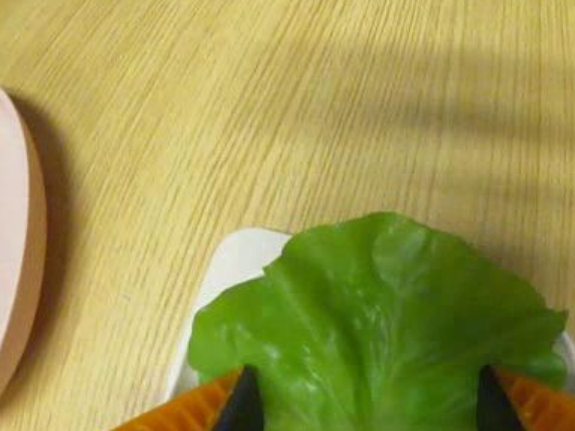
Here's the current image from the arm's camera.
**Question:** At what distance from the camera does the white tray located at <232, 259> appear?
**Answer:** That's 19.0 cm.

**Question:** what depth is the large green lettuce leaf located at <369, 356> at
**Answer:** The camera is 13.8 cm from the large green lettuce leaf located at <369, 356>.

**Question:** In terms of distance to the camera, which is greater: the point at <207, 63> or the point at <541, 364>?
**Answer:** The point at <207, 63>, by depth.

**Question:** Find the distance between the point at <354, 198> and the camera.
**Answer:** Roughly 19.5 cm.

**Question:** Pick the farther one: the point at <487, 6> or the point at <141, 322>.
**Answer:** The point at <487, 6>, it's more distant.

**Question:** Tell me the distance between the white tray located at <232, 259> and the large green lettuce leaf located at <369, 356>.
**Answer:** ~7.4 cm

